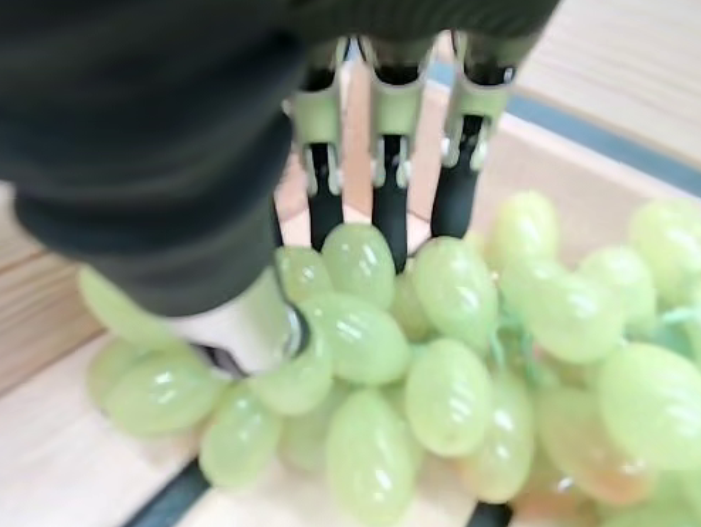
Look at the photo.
Need depth of the spot at pixel (x=4, y=482) from the camera. In centimeters, please. Answer in a sentence.
Answer: From the look of it, the spot at pixel (x=4, y=482) is 12.8 cm from the camera.
Please compute the straight-line distance between the spot at pixel (x=327, y=514) and the spot at pixel (x=610, y=436). In centimeters, please. Answer in a sentence.
Answer: The vector from the spot at pixel (x=327, y=514) to the spot at pixel (x=610, y=436) has a length of 8.3 cm.
Guess how far the spot at pixel (x=342, y=526) is from the lens. In centimeters, please. Answer in a sentence.
Answer: The spot at pixel (x=342, y=526) appears at a camera distance of 13.3 cm.
How far into the scene is the spot at pixel (x=327, y=514), counting from the camera, in centimeters? Answer in a sentence.
Answer: The camera sees the spot at pixel (x=327, y=514) at a depth of 13.5 cm.
